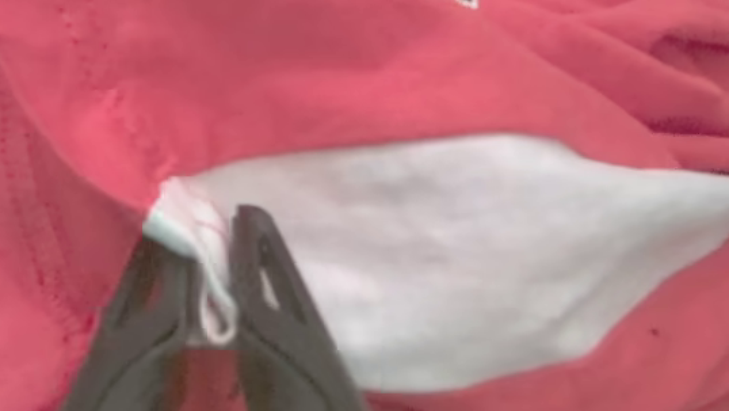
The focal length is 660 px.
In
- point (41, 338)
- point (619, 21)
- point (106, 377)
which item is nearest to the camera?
point (106, 377)

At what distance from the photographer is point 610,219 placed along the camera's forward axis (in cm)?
12.1

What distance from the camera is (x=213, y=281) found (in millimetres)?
87

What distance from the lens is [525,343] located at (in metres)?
0.12

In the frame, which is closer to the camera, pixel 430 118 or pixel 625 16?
pixel 430 118

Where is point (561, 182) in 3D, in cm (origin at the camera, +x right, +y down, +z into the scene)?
(3.1, -0.4, 11.7)

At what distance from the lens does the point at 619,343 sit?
0.13 m

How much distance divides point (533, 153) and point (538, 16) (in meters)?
0.05

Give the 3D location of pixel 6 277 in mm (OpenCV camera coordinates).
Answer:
(-55, 12, 95)

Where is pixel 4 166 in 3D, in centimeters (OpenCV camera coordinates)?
(-5.7, -0.6, 9.8)

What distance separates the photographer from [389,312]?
0.11 metres

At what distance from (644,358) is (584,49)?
0.06 m

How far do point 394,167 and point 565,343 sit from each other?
0.04 metres

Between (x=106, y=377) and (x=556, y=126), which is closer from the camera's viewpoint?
(x=106, y=377)

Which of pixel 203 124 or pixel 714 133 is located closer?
pixel 203 124

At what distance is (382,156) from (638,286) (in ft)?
0.19

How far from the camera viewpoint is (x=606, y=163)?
0.425ft

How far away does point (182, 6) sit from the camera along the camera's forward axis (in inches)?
3.88

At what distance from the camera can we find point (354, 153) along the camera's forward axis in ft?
0.36

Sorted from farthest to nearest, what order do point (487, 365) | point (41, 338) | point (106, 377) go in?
point (487, 365) > point (41, 338) > point (106, 377)

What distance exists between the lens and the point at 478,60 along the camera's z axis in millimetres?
115

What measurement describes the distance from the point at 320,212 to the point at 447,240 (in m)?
0.02
